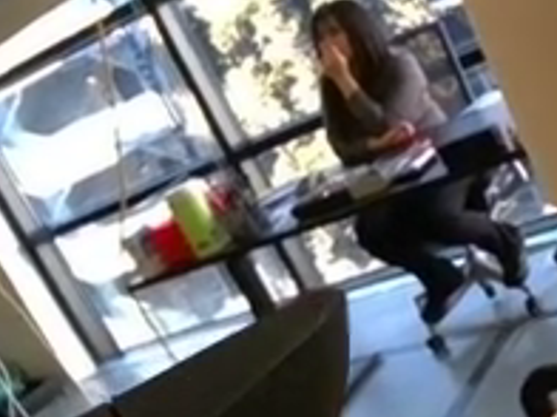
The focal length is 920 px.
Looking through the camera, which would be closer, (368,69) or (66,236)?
(368,69)

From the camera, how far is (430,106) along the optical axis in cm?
291.2

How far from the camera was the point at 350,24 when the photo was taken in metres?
2.922

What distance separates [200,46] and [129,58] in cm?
37.5

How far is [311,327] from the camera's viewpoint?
0.097 metres

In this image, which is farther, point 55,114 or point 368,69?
point 55,114

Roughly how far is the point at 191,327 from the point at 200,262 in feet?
6.773

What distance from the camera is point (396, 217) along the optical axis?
281.7 centimetres

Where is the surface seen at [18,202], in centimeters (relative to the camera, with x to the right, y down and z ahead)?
(-127.6, -3.5, 518.9)

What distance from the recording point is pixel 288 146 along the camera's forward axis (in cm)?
427.0

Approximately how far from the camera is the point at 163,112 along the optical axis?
14.858 feet

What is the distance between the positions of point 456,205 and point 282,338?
280.4 centimetres

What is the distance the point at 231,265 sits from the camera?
3000 millimetres

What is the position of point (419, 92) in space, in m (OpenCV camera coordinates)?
(0.445, -0.370, 2.913)

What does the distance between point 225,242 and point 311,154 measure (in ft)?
5.282

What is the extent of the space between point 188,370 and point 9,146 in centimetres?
516.7

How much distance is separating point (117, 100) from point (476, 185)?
2.291 meters

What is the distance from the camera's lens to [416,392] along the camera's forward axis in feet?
10.321

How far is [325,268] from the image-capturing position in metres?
4.368

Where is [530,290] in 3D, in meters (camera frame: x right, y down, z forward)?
(0.942, 0.317, 3.393)
